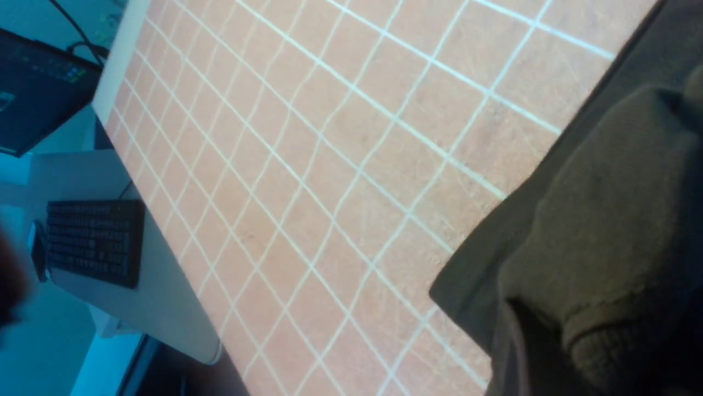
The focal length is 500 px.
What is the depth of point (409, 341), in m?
0.279
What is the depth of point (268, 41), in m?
0.422
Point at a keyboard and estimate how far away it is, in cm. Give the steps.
Pixel: (94, 227)
Endpoints: (93, 278), (96, 201)
Apparent span = sqrt((96 - 93)^2 + (278 - 201)^2) = 77 px
Physical span: about 14.5 cm
Depth = focal length * physical span / apparent span = 500 * 14.5 / 77 = 94.2 cm
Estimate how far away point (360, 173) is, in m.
0.325
